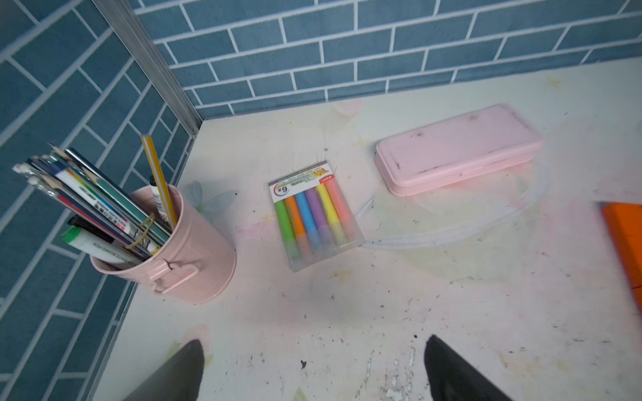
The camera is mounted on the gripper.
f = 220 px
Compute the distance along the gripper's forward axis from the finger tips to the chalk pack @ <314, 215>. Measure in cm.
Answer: 21.1
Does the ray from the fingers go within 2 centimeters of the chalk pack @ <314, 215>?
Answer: no
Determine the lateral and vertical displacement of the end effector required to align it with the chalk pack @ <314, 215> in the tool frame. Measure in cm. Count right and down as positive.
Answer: (0.1, 5.2)
